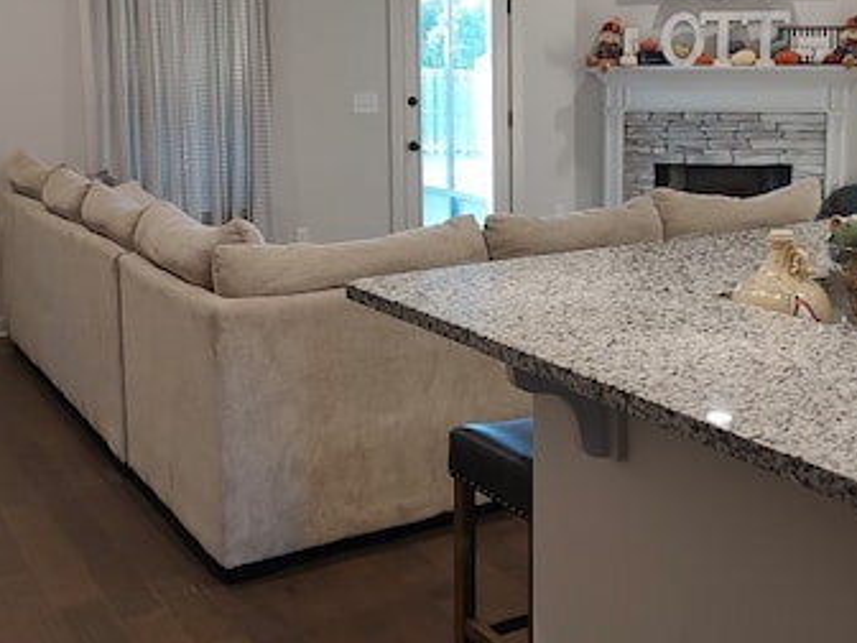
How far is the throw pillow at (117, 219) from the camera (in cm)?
387.7
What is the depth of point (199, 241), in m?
3.133
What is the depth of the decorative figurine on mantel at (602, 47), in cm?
711.7
